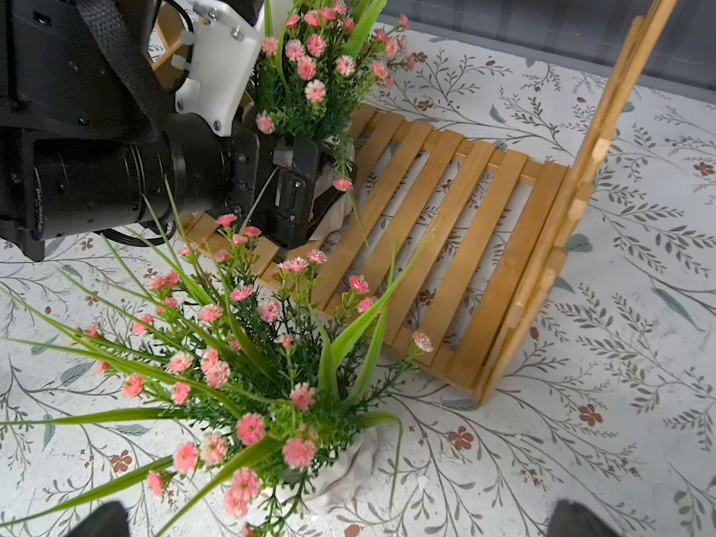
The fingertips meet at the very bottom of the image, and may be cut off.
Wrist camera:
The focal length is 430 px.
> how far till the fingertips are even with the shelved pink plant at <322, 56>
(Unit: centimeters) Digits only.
23.9
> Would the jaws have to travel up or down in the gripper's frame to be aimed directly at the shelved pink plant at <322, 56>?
up
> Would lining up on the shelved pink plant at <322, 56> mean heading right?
No
